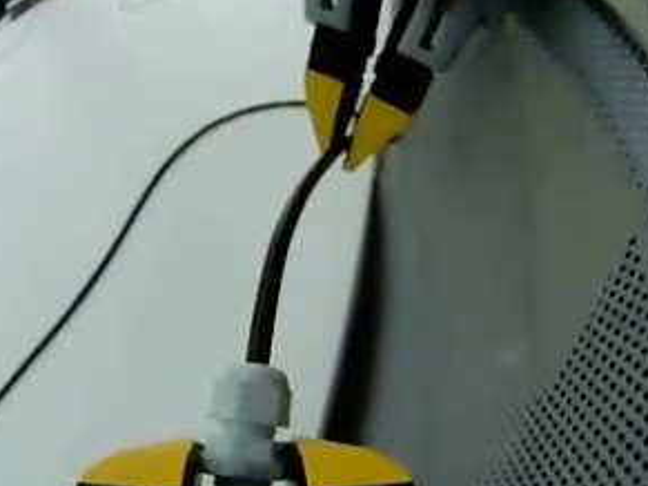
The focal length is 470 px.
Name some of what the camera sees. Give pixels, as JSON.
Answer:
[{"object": "black cable", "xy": [288, 237]}, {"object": "small white cable gland", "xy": [248, 415]}, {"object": "white perforated panel", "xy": [588, 362]}]

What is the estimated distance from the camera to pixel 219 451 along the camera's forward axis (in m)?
0.103

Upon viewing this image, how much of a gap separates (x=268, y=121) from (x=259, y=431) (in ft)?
1.344

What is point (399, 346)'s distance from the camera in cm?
30.4

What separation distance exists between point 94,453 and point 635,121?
0.380 metres

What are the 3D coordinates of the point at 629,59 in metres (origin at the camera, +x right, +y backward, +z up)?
(0.103, -0.122, 0.057)

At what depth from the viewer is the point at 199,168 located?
45.8 cm

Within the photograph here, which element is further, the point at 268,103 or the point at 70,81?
the point at 70,81

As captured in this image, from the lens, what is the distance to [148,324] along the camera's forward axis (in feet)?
1.191

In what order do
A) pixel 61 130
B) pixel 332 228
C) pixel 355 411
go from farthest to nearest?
pixel 61 130 > pixel 332 228 > pixel 355 411

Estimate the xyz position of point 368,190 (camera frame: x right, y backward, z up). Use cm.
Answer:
(3.8, -39.7, 4.4)

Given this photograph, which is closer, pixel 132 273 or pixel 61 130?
pixel 132 273

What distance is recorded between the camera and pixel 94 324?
1.221 ft

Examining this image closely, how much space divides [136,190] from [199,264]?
0.134 m

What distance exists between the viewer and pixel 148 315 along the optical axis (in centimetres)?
36.7

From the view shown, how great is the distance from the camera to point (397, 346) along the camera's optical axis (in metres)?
0.305

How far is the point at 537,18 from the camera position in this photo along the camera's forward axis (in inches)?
6.61

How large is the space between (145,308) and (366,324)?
0.601 feet
